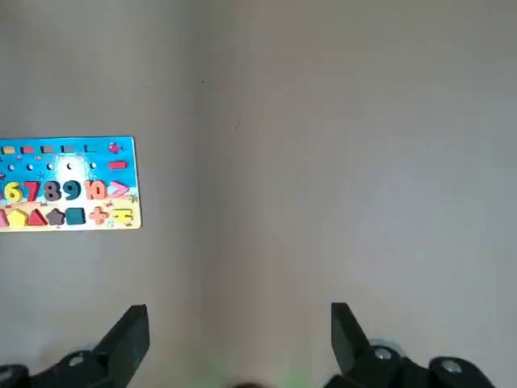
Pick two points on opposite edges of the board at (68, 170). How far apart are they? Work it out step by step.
Real span ≈ 17.9 cm
Edges: (68, 137), (70, 229)
Span in pixels = √((70 - 68)² + (229 - 137)²) = 92 px
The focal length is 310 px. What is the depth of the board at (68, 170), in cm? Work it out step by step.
Depth = focal length · real span / span in pixels = 310 · 17.9 / 92 = 60.3 cm
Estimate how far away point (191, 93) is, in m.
0.573
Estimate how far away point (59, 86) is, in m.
0.572
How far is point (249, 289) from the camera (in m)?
0.639
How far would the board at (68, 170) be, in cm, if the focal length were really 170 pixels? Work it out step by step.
Depth = focal length · real span / span in pixels = 170 · 17.9 / 92 = 33.1 cm
